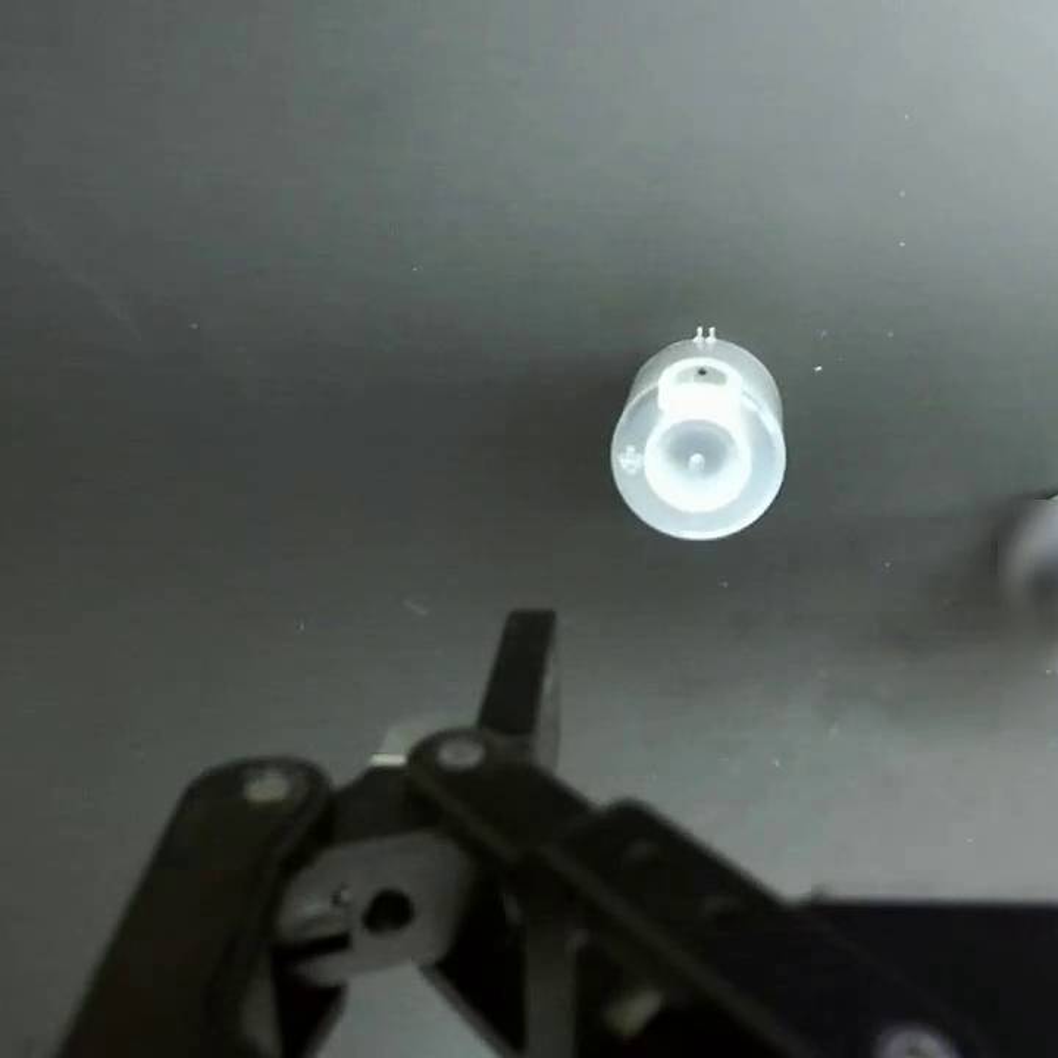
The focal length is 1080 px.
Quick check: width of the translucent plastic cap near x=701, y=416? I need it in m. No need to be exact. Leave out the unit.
0.06

